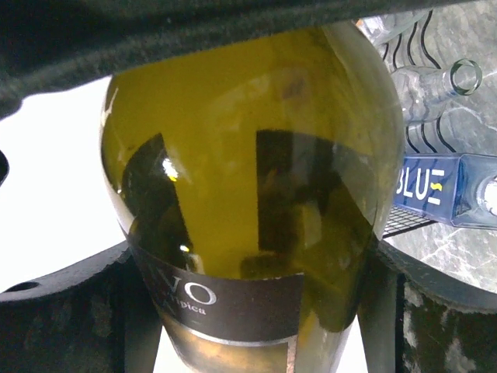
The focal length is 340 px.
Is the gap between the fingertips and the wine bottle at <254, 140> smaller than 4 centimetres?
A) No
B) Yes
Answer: A)
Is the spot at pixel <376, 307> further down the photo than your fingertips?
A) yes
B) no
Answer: A)
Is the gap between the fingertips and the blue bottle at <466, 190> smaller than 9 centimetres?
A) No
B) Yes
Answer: A)
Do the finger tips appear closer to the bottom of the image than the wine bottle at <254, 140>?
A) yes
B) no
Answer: A)
